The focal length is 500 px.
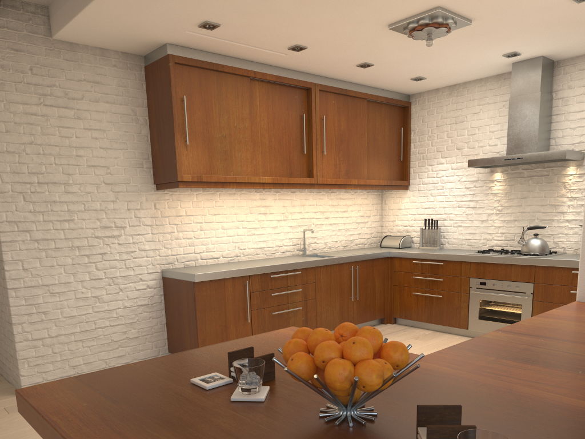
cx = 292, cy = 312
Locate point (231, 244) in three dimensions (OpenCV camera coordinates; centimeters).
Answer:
(-65, -72, 528)

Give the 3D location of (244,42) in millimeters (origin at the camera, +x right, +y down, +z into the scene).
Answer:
(-397, -2244, 4145)

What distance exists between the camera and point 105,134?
4.28 metres

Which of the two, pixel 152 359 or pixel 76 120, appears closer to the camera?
pixel 152 359

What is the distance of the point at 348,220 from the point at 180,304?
2.76 metres

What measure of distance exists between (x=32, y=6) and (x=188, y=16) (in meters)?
1.28

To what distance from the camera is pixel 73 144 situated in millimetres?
4127

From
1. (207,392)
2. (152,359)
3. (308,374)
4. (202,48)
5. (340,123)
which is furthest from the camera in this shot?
(340,123)

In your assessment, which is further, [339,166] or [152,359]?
[339,166]

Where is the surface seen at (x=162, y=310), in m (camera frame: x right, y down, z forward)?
(-1.27, -0.02, 4.85)

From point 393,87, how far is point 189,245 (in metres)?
3.08

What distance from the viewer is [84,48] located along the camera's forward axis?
13.4 feet

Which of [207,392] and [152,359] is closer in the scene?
[207,392]

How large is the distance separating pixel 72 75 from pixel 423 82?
3705 mm

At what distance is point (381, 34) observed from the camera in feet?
13.3

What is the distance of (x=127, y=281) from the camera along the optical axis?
15.0 feet

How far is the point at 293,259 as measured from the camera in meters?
5.35

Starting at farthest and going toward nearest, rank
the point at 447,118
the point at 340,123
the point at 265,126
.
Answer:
the point at 447,118
the point at 340,123
the point at 265,126

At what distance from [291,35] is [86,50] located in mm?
1686

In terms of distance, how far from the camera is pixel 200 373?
1606mm

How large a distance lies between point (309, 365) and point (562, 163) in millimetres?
5016

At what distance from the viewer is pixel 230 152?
4.64 metres

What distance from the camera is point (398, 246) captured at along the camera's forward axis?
6.41 metres
